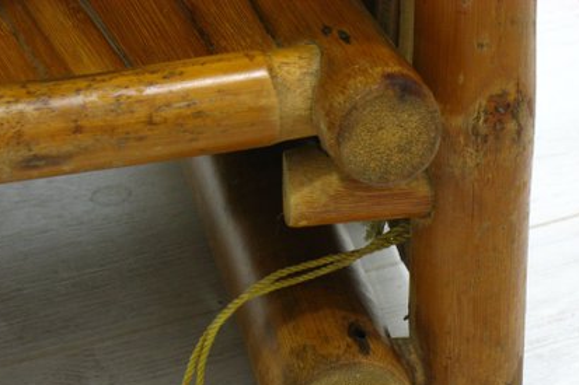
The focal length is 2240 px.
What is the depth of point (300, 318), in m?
0.948
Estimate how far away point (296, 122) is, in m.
0.887
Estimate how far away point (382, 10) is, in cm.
96.3
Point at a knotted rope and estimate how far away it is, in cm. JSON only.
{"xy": [209, 336], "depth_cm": 96.6}
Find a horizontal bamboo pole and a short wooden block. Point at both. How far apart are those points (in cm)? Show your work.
Horizontal bamboo pole: pixel (304, 325), depth ≈ 94.4 cm
Short wooden block: pixel (344, 193), depth ≈ 89.4 cm
Offset in the image plane ≈ 5.6 cm
Depth offset = 94.4 - 89.4 = 5.0 cm
Total distance = √(offset in the image plane² + depth offset²) = √(5.6² + 5.0²) = 7.5 cm
